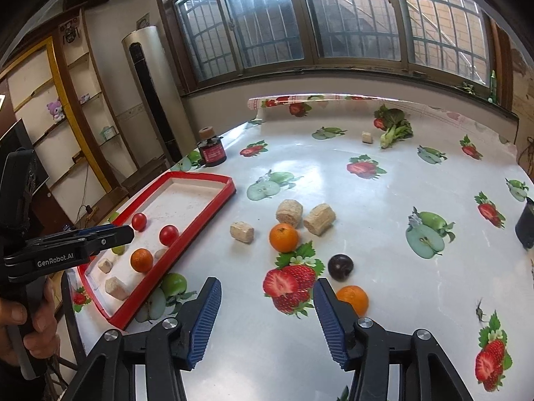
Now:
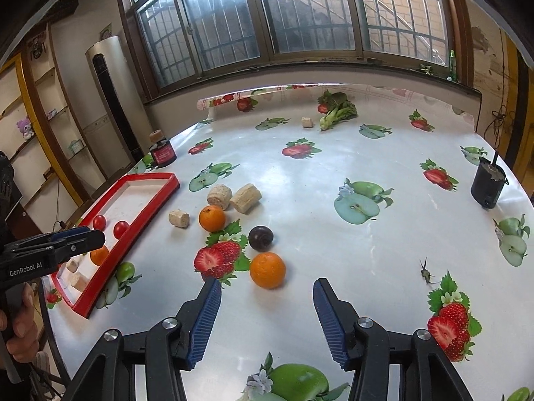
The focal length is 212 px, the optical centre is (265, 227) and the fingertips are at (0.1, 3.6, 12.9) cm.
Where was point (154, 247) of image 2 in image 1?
[210, 261]
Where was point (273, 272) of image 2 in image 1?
[361, 308]
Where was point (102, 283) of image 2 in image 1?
[145, 294]
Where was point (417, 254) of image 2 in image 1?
[474, 293]
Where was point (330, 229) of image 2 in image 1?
[403, 262]
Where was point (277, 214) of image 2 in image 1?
[352, 240]
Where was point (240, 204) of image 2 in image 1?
[316, 225]
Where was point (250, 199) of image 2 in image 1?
[325, 221]
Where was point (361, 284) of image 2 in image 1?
[429, 319]
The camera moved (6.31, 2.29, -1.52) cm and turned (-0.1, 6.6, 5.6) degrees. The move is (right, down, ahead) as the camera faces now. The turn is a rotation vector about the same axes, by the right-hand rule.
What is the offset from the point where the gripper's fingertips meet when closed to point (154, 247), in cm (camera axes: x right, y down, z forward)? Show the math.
Match in image 1: (210, 261)
Lens distortion: too large to triangulate
Depth by eye ≈ 27.5 cm
Right of the camera ≈ -16.2 cm
Down from the camera ≈ 2.9 cm
Offset = (right, down, depth) - fingertips = (-16.2, 2.9, 27.5) - (0.1, 3.6, 12.9) = (-16.3, -0.7, 14.6) cm
If I closed now, would that point be between the fingertips? no
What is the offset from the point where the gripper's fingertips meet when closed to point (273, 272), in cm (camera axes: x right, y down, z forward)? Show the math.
Match in image 1: (361, 308)
Lens distortion: too large to triangulate
Depth by eye ≈ 18.5 cm
Right of the camera = (x - centre x) × depth / focal length = (273 - 265) × 18.5 / 212 = 0.7 cm
Down from the camera = (y - centre y) × depth / focal length = (272 - 227) × 18.5 / 212 = 3.9 cm
Offset = (right, down, depth) - fingertips = (0.7, 3.9, 18.5) - (0.1, 3.6, 12.9) = (0.6, 0.3, 5.6) cm
If I closed now, would that point be between the fingertips? no
